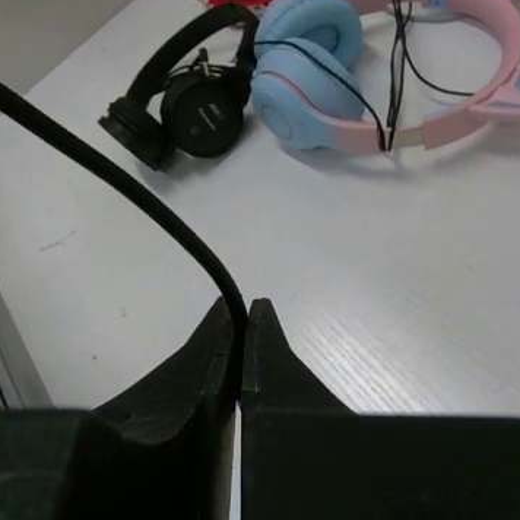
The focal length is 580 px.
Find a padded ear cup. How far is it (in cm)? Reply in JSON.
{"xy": [320, 16], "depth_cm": 44.3}
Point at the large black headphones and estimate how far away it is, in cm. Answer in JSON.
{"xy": [206, 95], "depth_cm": 46.7}
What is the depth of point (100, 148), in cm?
57.7
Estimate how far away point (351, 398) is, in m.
0.343
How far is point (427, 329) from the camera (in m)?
0.347
